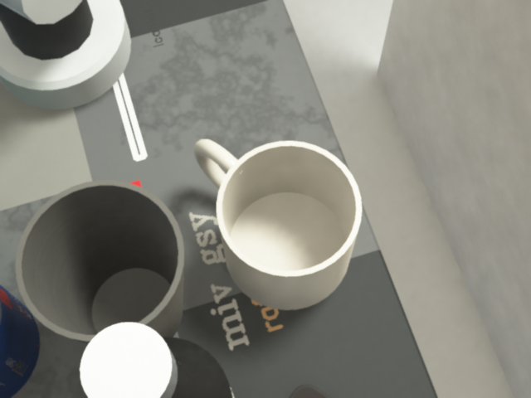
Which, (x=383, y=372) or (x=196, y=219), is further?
(x=196, y=219)

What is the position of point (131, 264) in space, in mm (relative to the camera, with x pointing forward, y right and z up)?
(511, -84, -41)

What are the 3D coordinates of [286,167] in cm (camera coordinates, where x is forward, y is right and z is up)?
(49.6, 1.3, 1.9)

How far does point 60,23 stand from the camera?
50.9 centimetres

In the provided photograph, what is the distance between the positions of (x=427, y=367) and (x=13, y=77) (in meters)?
0.907

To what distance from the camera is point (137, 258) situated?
1.648 ft

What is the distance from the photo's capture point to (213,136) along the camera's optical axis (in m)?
0.554

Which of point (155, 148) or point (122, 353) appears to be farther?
point (155, 148)

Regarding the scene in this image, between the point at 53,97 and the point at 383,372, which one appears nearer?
the point at 383,372

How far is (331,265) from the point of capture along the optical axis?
44.6 centimetres

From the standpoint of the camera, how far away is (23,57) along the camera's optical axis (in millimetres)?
539

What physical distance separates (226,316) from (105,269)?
0.080 meters

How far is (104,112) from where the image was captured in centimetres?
56.2

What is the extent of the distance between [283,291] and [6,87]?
245 millimetres

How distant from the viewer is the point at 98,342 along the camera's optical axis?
0.886ft

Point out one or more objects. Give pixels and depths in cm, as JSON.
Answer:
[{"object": "cup", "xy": [102, 261], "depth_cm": 49.4}]

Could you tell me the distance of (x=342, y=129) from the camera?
4.649 ft

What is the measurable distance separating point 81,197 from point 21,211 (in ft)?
0.410
